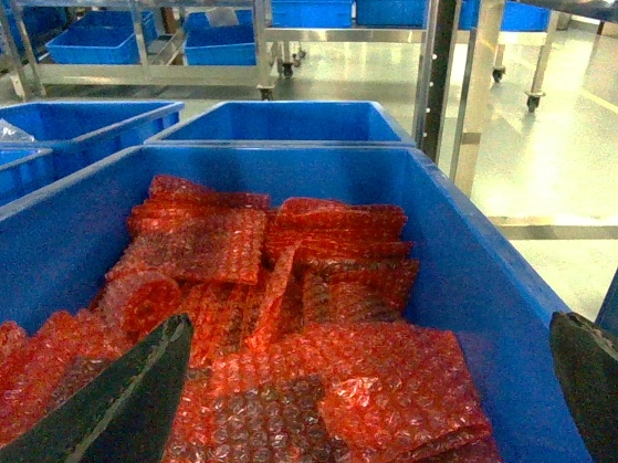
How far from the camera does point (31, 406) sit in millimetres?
235

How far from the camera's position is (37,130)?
100.7 cm

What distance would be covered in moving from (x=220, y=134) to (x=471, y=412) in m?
0.76

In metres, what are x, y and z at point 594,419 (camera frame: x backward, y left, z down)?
(-0.084, -0.055, 0.037)

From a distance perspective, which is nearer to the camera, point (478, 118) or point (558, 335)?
point (558, 335)

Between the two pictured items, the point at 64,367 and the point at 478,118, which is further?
the point at 478,118

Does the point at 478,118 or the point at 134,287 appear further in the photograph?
the point at 478,118

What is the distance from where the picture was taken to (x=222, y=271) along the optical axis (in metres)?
0.40

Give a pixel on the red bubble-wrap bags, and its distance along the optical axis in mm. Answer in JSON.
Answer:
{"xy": [289, 324], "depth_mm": 341}

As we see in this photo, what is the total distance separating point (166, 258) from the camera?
0.43m

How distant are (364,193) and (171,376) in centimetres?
48.5

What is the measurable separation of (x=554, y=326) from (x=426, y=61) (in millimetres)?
765

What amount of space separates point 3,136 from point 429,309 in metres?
0.80

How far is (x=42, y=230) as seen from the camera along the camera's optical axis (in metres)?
0.36

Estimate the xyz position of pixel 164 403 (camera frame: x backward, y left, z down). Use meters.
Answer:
(-0.087, 0.028, 0.034)

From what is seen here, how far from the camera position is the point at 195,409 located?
10.04 inches

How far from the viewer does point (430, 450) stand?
22.2cm

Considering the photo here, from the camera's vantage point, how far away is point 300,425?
0.23 meters
